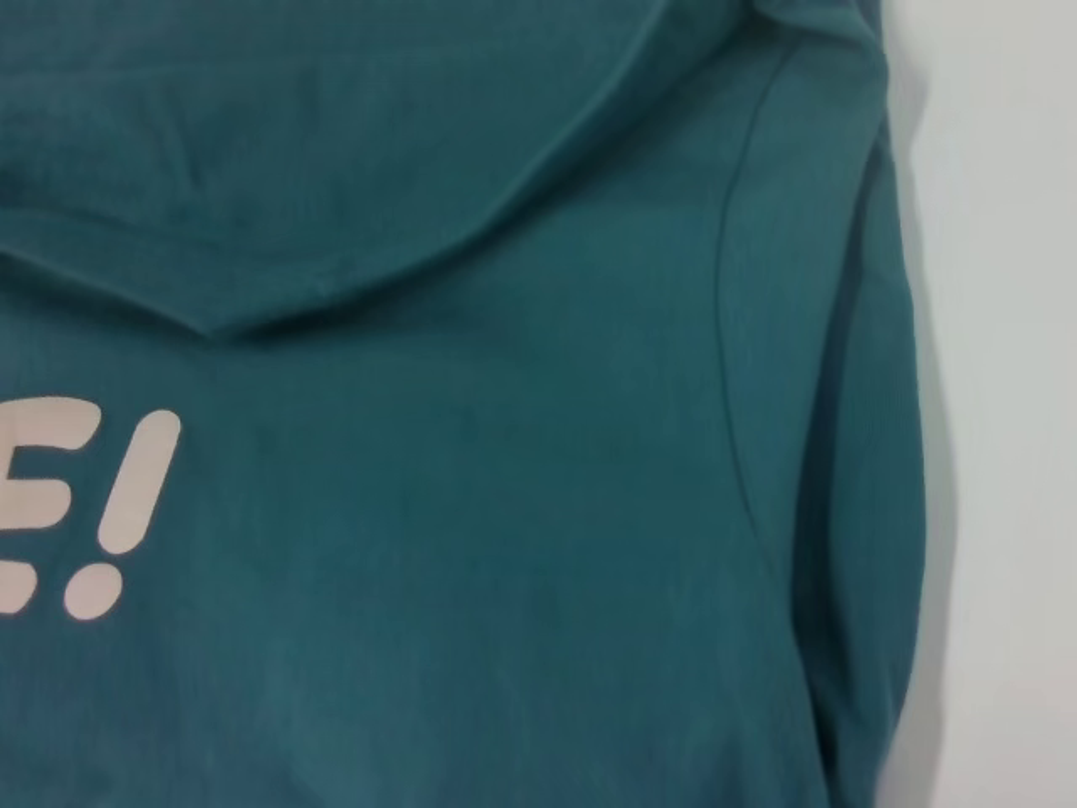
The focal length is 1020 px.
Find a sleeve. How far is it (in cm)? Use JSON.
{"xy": [859, 554], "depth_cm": 22.0}
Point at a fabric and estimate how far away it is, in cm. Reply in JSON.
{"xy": [461, 430], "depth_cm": 24.2}
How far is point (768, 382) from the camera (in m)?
0.24
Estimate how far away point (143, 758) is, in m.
0.22
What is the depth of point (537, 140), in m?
0.27
